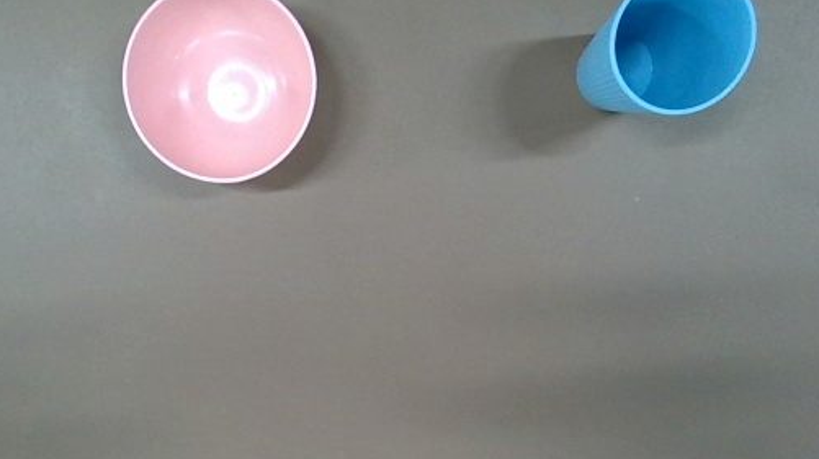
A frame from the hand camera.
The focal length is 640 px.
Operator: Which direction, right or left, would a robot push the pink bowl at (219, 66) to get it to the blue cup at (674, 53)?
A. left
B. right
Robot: B.
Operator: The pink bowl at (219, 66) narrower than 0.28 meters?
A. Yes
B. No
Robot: A.
